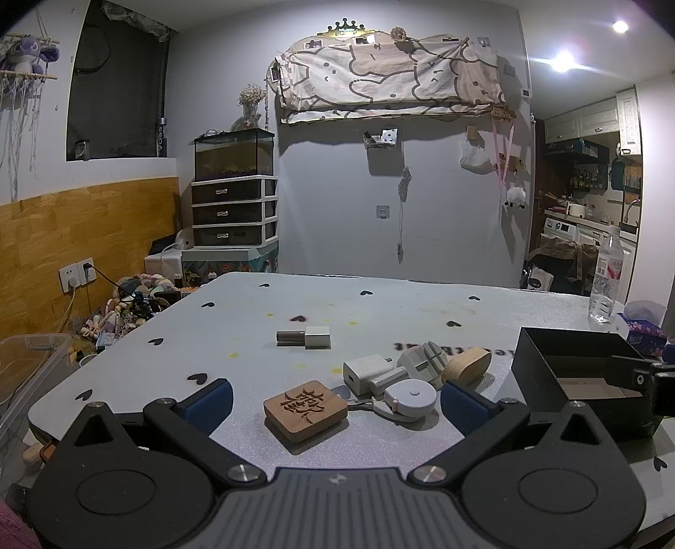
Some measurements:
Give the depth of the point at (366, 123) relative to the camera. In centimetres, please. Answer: 112.8 centimetres.
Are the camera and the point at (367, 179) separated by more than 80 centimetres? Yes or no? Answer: yes
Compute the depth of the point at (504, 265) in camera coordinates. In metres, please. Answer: Approximately 1.241 metres.
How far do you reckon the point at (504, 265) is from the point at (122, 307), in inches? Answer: Straight line: 59.8 inches.
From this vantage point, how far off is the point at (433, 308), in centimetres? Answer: About 62.8 centimetres.
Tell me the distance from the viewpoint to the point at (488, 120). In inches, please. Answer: I'd estimate 39.9 inches.
